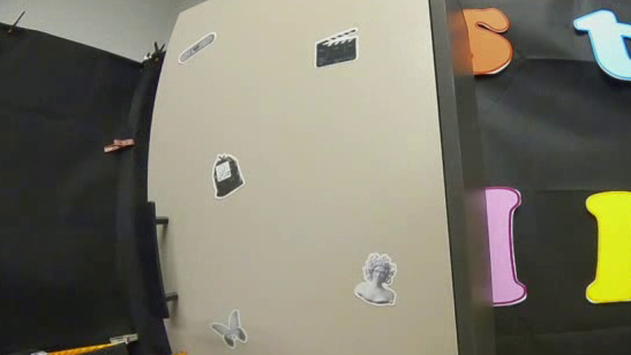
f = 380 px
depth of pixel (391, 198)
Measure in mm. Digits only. 323
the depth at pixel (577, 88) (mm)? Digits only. 677
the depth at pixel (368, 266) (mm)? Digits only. 326
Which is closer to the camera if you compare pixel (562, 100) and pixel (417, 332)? pixel (417, 332)
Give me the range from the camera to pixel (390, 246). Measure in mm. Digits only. 318
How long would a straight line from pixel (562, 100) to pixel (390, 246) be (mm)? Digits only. 667
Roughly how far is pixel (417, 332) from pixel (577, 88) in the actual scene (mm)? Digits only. 748
